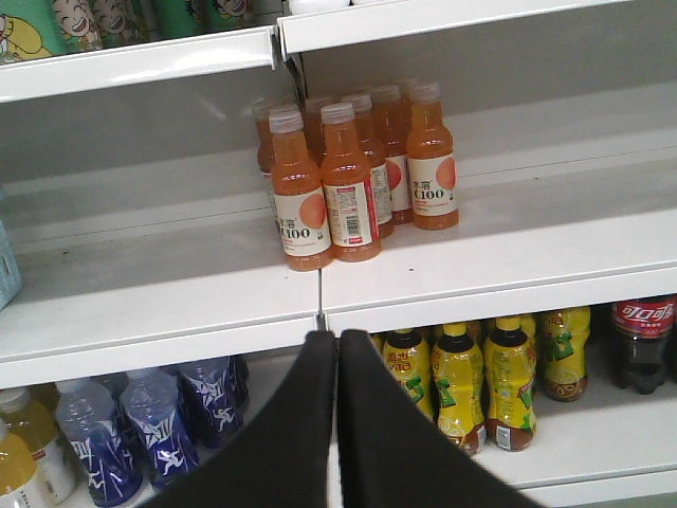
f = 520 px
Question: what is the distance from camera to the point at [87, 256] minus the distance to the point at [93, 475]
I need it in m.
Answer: 0.115 meters

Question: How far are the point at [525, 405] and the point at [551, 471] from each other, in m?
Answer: 0.090 meters

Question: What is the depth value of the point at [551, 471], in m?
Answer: 0.691 meters

